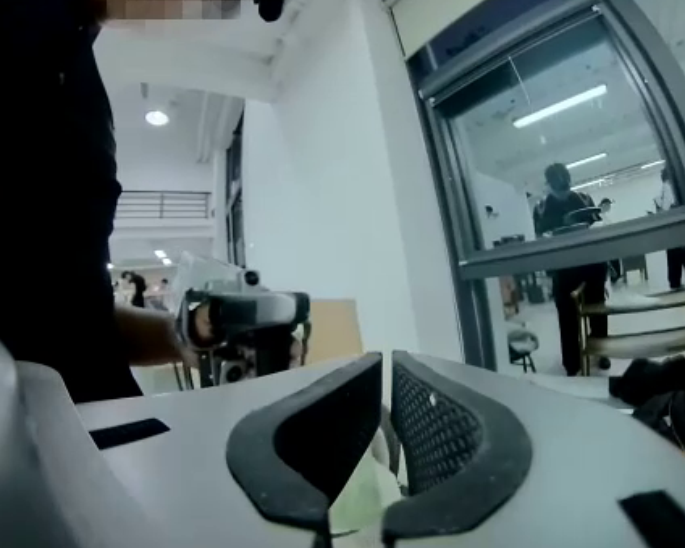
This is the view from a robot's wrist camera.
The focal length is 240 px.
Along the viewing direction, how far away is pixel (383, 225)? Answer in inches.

33.3 in

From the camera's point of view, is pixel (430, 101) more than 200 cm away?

no

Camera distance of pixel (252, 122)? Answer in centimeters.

229.9 cm

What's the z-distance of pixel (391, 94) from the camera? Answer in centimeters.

82.1 cm

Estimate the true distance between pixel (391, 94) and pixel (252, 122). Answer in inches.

82.4 in

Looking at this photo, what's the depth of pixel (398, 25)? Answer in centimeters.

85.5 cm

